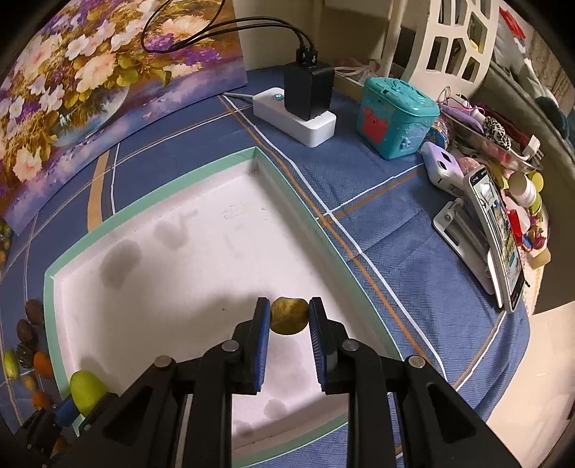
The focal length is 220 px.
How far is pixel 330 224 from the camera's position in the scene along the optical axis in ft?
0.644

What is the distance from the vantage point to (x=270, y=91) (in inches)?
9.99

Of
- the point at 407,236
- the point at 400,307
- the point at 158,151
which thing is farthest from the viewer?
the point at 158,151

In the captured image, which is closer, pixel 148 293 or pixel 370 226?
pixel 148 293

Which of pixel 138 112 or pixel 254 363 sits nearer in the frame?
pixel 254 363

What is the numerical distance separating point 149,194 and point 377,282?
0.220m

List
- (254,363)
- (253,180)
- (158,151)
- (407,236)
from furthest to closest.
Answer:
(158,151) > (253,180) > (407,236) > (254,363)

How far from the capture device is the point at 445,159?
8.74 inches

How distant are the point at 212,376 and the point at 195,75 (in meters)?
0.401

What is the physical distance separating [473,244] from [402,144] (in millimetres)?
141

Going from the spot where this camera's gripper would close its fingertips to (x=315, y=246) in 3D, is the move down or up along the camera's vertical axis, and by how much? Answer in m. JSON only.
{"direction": "up", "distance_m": 0.038}

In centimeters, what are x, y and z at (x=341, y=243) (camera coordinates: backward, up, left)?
(-18.8, 0.4, -4.8)

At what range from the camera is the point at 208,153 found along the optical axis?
0.236 m

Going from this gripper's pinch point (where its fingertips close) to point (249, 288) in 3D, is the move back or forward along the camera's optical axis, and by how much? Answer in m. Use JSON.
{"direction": "forward", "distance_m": 0.040}

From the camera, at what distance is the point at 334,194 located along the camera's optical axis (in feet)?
0.687

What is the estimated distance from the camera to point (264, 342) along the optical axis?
9.0 cm

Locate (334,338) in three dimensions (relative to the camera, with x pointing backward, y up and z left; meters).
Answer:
(-0.084, -0.037, -0.020)

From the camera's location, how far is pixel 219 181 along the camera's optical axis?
20.7cm

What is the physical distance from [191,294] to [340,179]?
18.1 cm

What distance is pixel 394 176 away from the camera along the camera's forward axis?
0.224 meters

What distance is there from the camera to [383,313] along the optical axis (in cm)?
16.1

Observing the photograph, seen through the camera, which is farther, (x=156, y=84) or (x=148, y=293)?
(x=156, y=84)

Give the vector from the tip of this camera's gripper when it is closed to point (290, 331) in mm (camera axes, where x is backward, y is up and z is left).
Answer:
(3, -14, -1)

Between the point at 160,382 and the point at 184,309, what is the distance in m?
0.114

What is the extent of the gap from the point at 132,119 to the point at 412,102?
0.401 m

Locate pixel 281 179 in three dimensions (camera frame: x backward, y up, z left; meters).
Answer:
(-0.183, 0.058, 0.004)

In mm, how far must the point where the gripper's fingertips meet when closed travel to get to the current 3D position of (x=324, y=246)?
57
